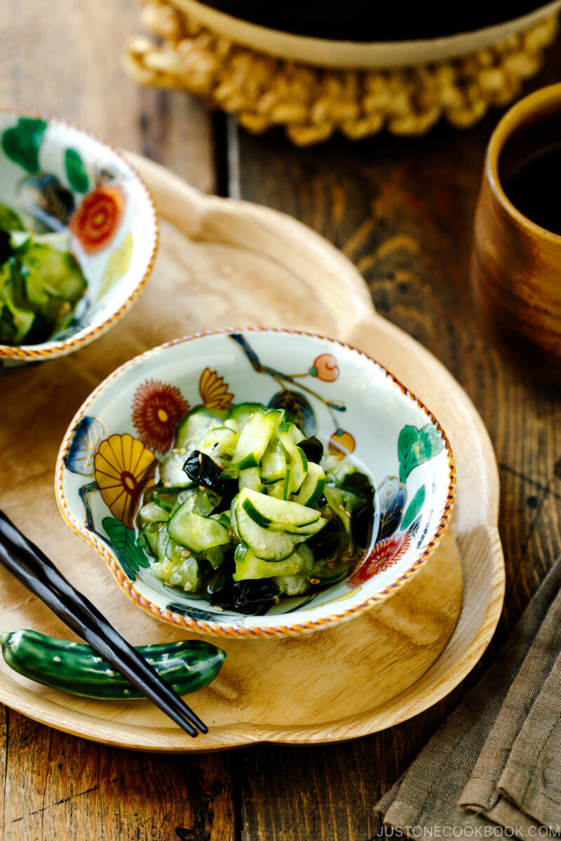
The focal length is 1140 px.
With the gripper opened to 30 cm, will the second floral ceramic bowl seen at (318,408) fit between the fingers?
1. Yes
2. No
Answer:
1
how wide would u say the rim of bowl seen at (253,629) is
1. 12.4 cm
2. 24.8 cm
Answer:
1
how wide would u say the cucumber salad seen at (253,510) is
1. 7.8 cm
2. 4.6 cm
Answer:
1
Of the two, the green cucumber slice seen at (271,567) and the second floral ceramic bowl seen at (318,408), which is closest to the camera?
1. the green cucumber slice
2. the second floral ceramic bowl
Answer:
1
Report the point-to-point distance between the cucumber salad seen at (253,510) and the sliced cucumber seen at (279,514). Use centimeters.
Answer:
0.9 cm.
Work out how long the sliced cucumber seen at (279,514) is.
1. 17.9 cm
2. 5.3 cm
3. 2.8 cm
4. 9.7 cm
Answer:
3
